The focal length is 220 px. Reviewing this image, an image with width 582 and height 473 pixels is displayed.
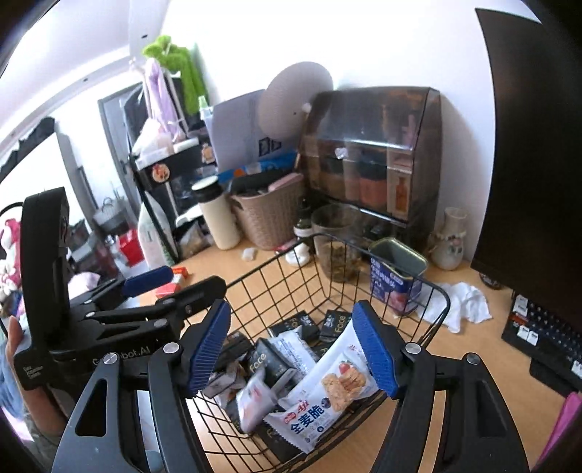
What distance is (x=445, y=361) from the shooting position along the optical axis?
62 millimetres

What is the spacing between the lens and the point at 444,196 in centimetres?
36.7

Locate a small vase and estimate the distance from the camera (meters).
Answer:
[449, 239], 0.338 meters

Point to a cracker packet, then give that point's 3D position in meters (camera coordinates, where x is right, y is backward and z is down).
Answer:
(327, 393), at (0.036, -0.183, 0.146)

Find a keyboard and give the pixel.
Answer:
(545, 341)

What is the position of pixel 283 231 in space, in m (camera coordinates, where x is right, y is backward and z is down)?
(-0.016, -0.500, -0.030)

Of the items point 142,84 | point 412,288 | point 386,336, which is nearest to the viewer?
point 386,336

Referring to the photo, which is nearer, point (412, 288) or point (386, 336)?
point (386, 336)

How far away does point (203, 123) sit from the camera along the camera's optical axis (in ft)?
1.565

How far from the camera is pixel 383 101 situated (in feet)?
0.941

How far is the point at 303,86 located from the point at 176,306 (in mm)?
463

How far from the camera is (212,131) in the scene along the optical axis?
36.0 centimetres

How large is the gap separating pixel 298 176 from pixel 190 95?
104.5 centimetres

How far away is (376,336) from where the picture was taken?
80 millimetres

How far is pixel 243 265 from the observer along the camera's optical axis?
0.504m

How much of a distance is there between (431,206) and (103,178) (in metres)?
3.239

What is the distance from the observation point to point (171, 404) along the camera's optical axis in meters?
0.044

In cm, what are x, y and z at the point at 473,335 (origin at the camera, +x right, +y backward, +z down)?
(28.5, -24.2, 14.1)

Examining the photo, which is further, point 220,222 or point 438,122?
point 220,222
